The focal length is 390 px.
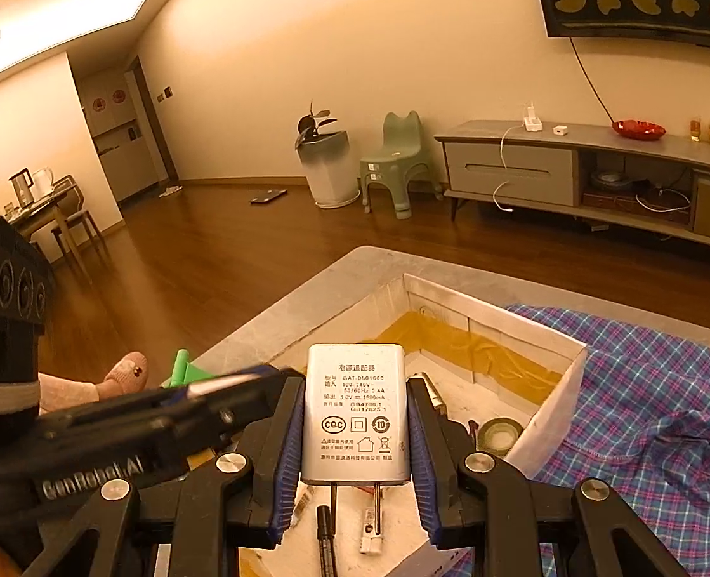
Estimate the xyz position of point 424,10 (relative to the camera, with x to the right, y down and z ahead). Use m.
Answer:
(0.350, -1.386, 1.572)

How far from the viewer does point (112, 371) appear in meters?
0.890

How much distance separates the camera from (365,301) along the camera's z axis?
40.7cm

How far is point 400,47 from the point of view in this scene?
1.799 meters

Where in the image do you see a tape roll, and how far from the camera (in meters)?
[500,435], 0.345 meters

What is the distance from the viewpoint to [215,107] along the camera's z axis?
3.362m

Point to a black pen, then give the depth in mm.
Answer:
[327,556], 278 mm

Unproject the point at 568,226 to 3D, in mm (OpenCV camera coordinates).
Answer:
(958, -275, 1554)

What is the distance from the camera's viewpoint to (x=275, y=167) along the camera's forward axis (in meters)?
3.196

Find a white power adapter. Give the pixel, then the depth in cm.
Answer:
(356, 413), 10.5 cm

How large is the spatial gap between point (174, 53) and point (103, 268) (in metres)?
2.486

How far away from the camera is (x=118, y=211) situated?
379.6 cm

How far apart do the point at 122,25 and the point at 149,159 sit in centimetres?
221.7

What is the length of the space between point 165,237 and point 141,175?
2850mm

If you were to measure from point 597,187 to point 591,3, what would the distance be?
2.464 feet

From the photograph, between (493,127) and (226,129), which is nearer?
(493,127)

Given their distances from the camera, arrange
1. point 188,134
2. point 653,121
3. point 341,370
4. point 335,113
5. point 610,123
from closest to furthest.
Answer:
point 341,370 < point 653,121 < point 610,123 < point 335,113 < point 188,134

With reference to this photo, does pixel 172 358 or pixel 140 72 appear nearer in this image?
pixel 172 358

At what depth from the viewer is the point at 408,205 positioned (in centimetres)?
199.0

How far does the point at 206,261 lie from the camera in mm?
2226
